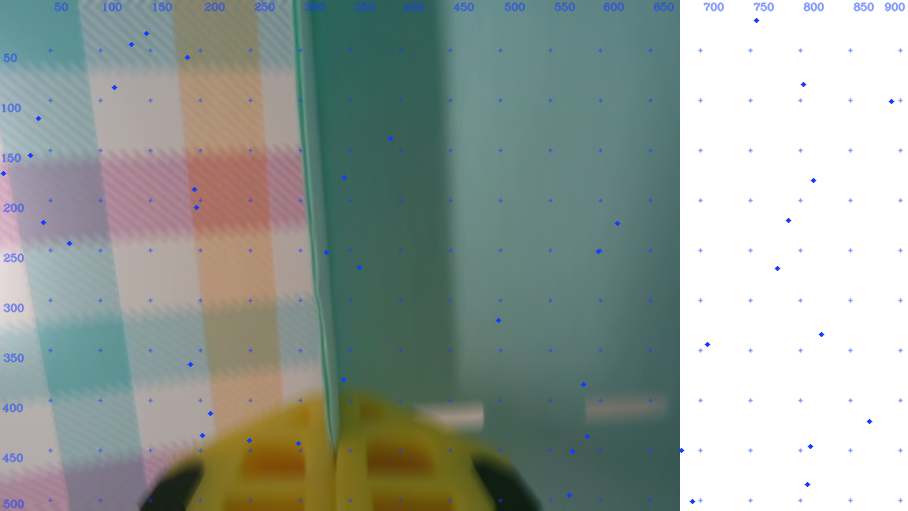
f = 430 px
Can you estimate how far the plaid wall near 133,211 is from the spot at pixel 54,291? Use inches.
4.8 in
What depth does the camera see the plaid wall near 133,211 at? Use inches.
17.9 in
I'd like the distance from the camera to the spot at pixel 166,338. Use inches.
19.2 in
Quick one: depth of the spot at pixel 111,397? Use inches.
19.1 in
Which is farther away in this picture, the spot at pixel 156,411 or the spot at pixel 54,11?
the spot at pixel 156,411
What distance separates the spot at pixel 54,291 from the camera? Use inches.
17.8 in
